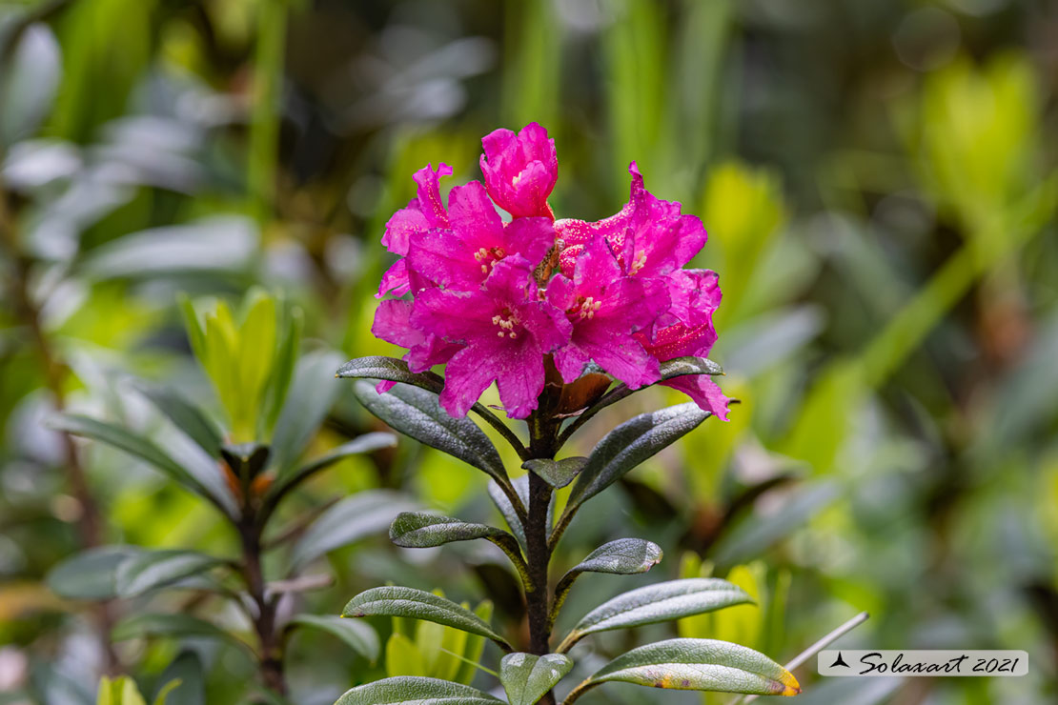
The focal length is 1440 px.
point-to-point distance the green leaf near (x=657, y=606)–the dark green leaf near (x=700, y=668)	1.3 centimeters.
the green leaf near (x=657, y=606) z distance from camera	19.0 centimeters.
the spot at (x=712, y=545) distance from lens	26.4 centimeters.
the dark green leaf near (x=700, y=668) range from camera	17.9 centimeters.
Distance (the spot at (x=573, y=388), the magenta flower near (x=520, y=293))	1.6 centimeters.
